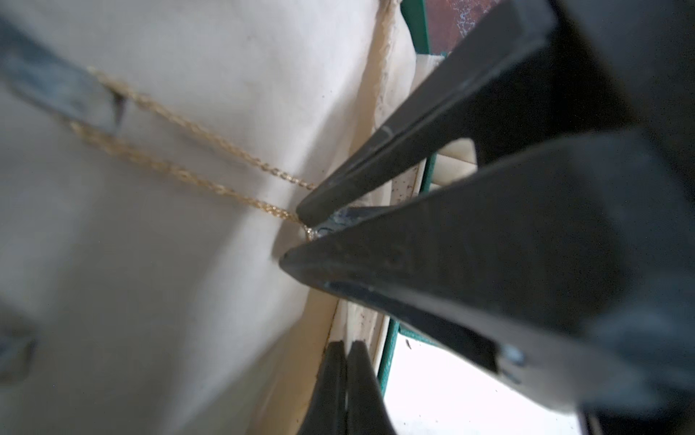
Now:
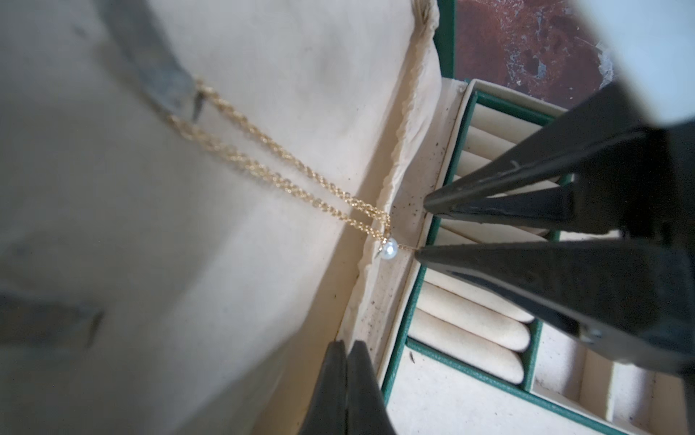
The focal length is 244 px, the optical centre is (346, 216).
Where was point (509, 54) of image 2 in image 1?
[461, 14]
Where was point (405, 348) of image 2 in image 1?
[399, 336]
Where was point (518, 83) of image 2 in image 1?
hidden
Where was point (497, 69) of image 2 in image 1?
[452, 31]
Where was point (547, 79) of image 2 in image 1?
hidden
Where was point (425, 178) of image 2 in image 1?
hidden
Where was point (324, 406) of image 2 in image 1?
on the gripper
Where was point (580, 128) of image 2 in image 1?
moved
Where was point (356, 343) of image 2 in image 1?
on the gripper
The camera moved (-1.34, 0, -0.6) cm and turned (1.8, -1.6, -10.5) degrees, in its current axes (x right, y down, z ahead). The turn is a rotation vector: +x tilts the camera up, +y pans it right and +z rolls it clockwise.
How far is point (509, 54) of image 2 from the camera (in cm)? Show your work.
In image 1: (461, 14)
Lens distortion: small, but non-square pixels can throw off triangulation
Estimated depth ≈ 23.0 cm
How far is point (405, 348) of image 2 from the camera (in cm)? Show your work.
In image 1: (399, 336)
Lens distortion: small, but non-square pixels can throw off triangulation
Estimated depth ≈ 13.4 cm
